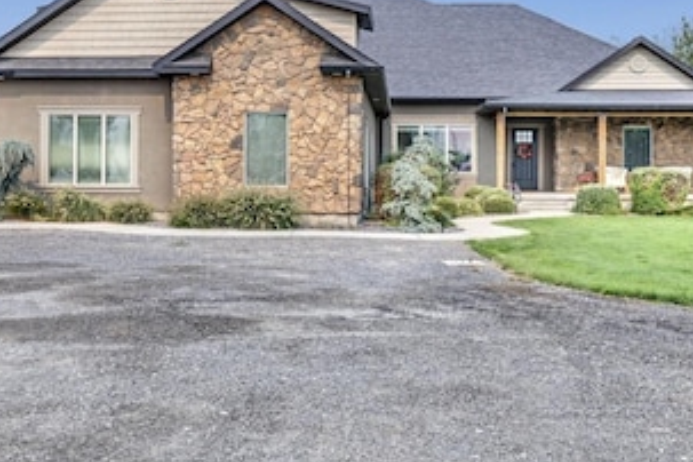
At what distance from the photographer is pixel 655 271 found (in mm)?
10967

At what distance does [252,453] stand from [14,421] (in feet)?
4.77

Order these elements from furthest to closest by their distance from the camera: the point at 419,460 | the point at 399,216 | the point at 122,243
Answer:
the point at 399,216, the point at 122,243, the point at 419,460

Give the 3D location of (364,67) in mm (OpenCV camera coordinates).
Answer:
(422, -3704, 17887)

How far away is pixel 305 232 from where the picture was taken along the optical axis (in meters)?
17.2

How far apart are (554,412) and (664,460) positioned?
2.72 ft

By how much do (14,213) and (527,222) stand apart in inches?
499

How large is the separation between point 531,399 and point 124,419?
7.91 feet

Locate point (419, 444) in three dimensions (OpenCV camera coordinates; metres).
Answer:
(0.37, 1.08, 4.09)

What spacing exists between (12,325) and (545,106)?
20.7 meters

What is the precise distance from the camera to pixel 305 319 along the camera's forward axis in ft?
24.4

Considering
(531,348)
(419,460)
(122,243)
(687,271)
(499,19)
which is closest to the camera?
(419,460)

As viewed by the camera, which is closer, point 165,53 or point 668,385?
point 668,385

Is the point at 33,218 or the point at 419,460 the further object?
the point at 33,218

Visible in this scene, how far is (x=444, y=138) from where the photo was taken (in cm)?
2663

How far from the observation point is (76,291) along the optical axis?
902 centimetres

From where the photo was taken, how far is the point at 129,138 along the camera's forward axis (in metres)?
20.6

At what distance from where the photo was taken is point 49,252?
43.2 feet

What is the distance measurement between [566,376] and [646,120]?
23.8m

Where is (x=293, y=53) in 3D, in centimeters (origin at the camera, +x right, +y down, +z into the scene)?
(-121, -414, 1846)

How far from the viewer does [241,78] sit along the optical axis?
18.7m

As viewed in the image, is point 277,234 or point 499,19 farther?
point 499,19

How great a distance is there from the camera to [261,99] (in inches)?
735
